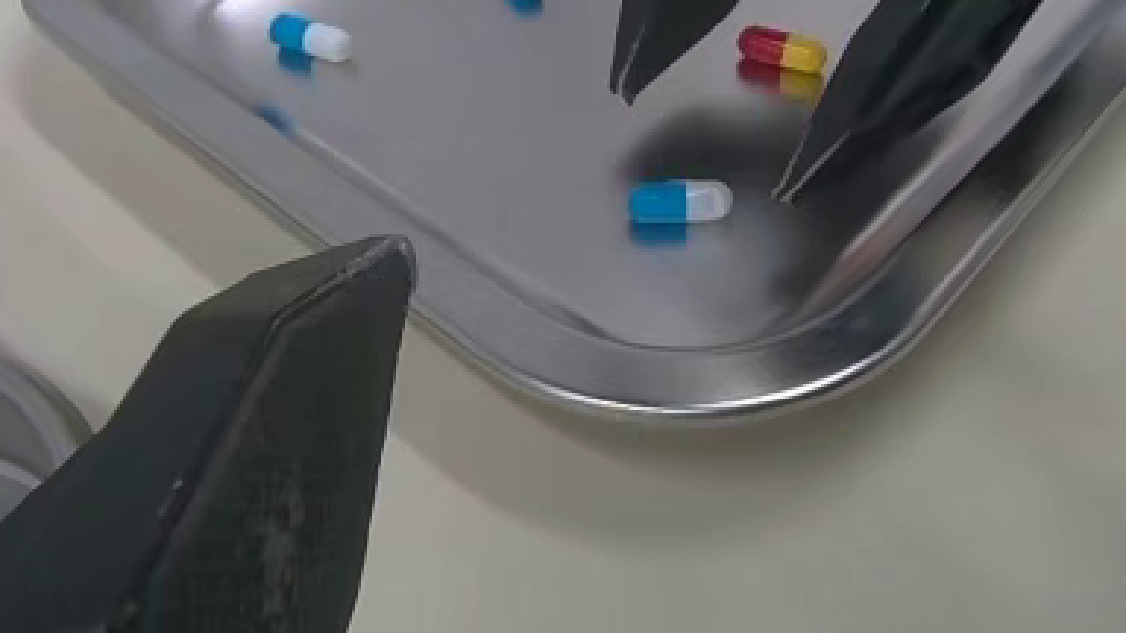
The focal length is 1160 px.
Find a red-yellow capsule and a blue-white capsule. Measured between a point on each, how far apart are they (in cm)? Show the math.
Red-yellow capsule: at (763, 45), depth ~ 24.4 cm
Blue-white capsule: at (681, 200), depth ~ 21.3 cm
Offset in the image plane ~ 3.6 cm
Depth offset = 24.4 - 21.3 = 3.1 cm
Straight-line distance = sqrt(offset in the image plane**2 + depth offset**2) = sqrt(3.6**2 + 3.1**2) = 4.8 cm
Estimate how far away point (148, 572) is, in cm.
5.7
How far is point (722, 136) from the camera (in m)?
0.231
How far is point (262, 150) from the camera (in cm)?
19.2
